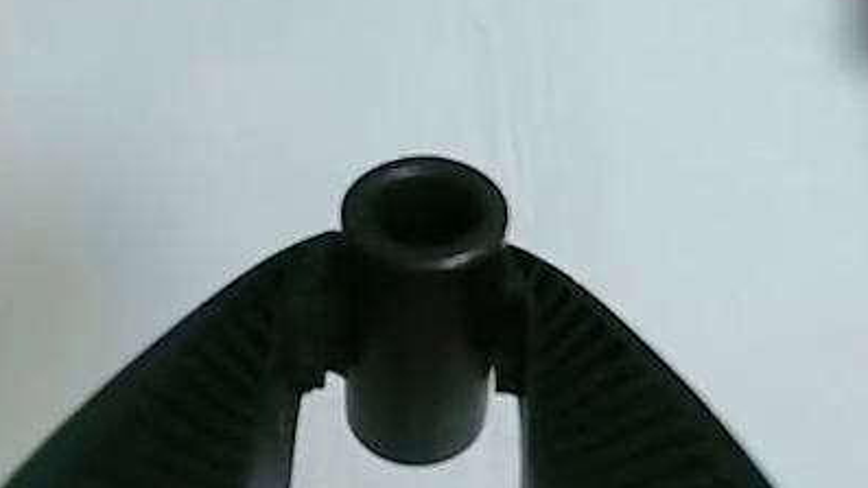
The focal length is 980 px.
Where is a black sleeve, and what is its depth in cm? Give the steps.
Location: (423, 366)
Edges: (420, 465), (429, 159)
Apparent size = sqrt((429 - 420)^2 + (465 - 159)^2) = 306 px
Real size ≈ 3.8 cm
Depth = focal length * real size / apparent size = 980 * 3.8 / 306 = 12.2 cm
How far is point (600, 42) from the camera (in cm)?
31.6
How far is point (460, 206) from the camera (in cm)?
12.0
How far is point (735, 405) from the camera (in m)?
0.27
